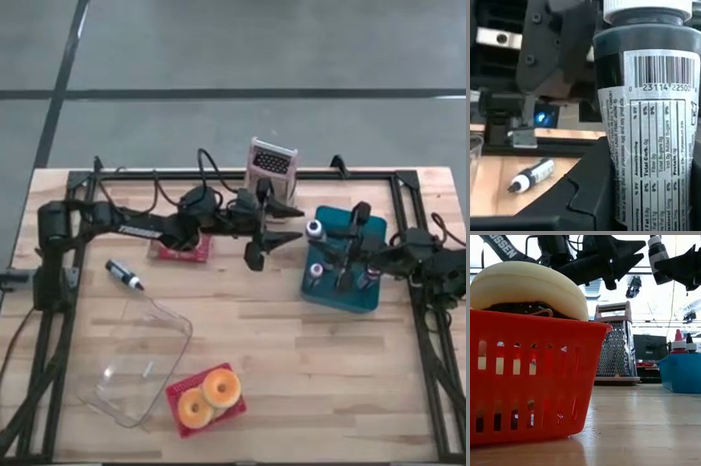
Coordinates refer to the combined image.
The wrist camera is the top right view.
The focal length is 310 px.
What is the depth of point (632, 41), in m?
0.078
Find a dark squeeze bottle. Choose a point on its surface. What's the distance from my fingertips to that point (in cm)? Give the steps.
Where the fingertips would meet: at (652, 154), depth ≈ 10.9 cm
Dark squeeze bottle: at (649, 124), depth ≈ 7.9 cm
Forward = object depth - fingertip depth = 7.9 - 10.9 = -3.0 cm
Right of the fingertips ≈ -0.4 cm
Down from the fingertips ≈ -1.3 cm
Distance = sqrt(forward^2 + right^2 + down^2) = sqrt((-3.0)^2 + (-0.4)^2 + (-1.3)^2) = 3.3 cm
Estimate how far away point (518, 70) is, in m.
0.174
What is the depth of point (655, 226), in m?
0.079
